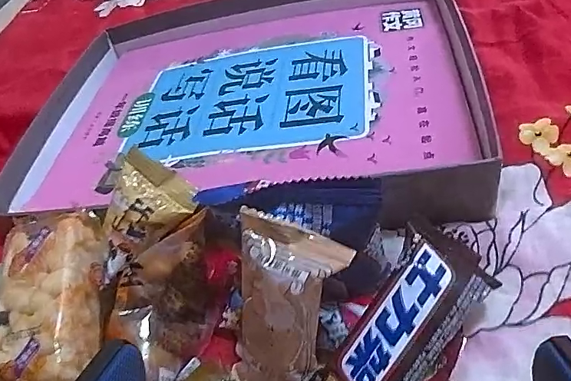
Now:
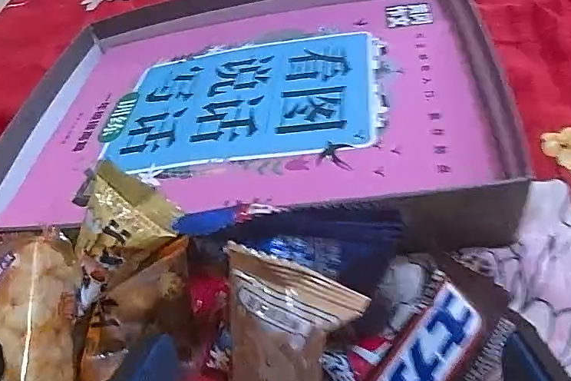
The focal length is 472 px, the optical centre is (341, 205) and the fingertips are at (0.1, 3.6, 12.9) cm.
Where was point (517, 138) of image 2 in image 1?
[491, 126]
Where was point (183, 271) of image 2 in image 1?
[199, 240]
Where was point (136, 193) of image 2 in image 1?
[159, 176]
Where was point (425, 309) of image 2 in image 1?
[406, 265]
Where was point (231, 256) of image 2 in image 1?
[242, 220]
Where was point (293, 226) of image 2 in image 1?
[294, 196]
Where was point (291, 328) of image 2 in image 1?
[293, 277]
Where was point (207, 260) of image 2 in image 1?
[221, 230]
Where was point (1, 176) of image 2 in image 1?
[26, 168]
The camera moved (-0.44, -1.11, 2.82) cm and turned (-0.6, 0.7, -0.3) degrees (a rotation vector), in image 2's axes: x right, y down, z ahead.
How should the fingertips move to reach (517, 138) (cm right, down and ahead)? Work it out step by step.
Match in image 1: (491, 126)
Lens distortion: small
Without the rotation = (491, 126) rotated by (0.6, -0.7, 0.3) degrees = (485, 122)
Parallax in x = 485 - 517 = -32 px
Pixels from centre = 485 - 341 = 144 px
Depth = (focal length * move right - pixels from centre * move ahead) / parallax = (472 * (-0.44) - 144 * 2.82) / (-32) = (-207.68 - 406.08) / (-32) = -613.76 / (-32) = 19.2 cm
Right of the camera: about 7.6 cm
Down from the camera: about -2.9 cm
Offset = (right, down, depth) - fingertips = (7.6, -2.9, 19.2) - (0.1, 3.6, 12.9) = (7.5, -6.5, 6.3) cm
Between the fingers? no
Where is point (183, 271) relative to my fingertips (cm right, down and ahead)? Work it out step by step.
Match in image 1: (199, 240)
Lens distortion: small
Without the rotation = (199, 240) rotated by (0.6, -0.7, 0.3) degrees = (193, 234)
Parallax in y = 234 - 271 = -37 px
Pixels from centre = 234 - 205 = 29 px
Depth = (focal length * move down - pixels from centre * move ahead) / parallax = (472 * (-1.11) - 29 * 2.82) / (-37) = (-523.92 - 81.78) / (-37) = -605.7 / (-37) = 16.4 cm
Right of the camera: about -5.8 cm
Down from the camera: about 2.4 cm
Offset = (right, down, depth) - fingertips = (-5.8, 2.4, 16.4) - (0.1, 3.6, 12.9) = (-5.9, -1.2, 3.5) cm
Between the fingers? no
